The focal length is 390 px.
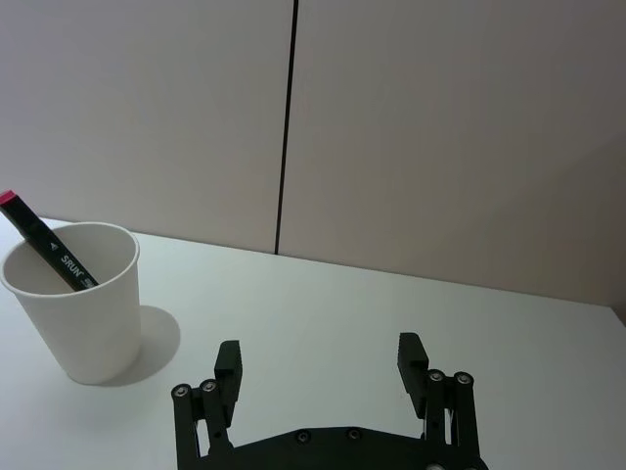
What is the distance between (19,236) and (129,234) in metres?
0.256

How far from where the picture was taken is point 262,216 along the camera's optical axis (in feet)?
1.509

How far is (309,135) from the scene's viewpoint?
0.394m

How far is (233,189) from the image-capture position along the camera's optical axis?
1.453ft

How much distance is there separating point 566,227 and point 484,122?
0.523ft

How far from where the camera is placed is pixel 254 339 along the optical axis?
37.9 centimetres

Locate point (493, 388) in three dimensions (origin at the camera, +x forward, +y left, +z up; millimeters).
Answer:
(365, -174, -146)

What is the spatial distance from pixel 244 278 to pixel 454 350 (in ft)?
0.792

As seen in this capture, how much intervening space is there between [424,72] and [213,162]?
0.233m

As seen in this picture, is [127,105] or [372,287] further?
[372,287]

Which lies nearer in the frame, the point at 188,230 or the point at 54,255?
the point at 54,255

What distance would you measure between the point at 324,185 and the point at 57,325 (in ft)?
0.902

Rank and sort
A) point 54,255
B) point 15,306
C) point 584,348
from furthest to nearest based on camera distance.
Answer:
point 584,348, point 15,306, point 54,255

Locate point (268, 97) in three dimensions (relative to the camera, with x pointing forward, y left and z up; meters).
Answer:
(0.376, 0.042, 0.135)

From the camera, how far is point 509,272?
46.1cm

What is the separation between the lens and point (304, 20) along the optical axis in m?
0.333

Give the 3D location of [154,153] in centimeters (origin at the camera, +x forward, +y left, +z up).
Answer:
(42.7, 17.5, 9.2)

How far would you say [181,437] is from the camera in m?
0.130

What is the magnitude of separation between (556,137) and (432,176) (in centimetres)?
11.7

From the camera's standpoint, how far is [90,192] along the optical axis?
1.537 feet

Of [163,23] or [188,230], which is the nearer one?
[163,23]

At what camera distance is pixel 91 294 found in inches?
10.08

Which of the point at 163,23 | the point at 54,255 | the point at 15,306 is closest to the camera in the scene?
the point at 54,255
